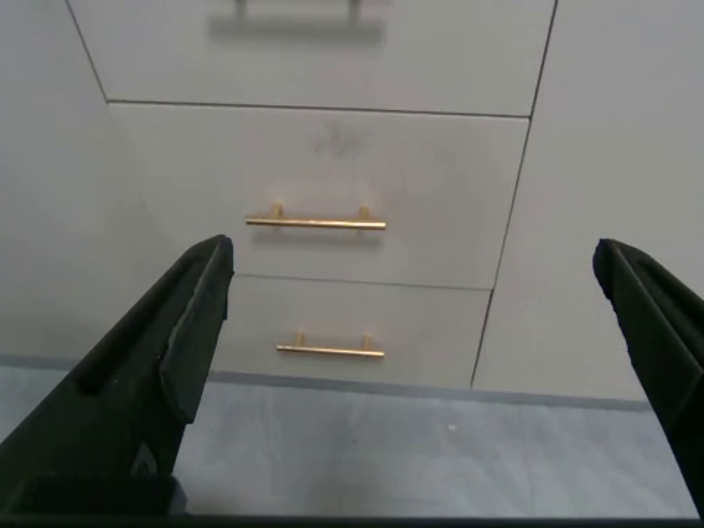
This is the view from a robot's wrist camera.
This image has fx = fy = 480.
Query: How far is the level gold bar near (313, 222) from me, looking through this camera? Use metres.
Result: 0.536 m
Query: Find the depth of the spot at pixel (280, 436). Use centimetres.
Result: 75.0 cm
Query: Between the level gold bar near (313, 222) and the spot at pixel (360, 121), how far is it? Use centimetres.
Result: 12.9 cm
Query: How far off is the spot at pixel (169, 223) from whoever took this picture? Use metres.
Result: 0.585 m
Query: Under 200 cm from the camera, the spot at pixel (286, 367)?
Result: yes
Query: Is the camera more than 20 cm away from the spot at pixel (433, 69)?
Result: yes
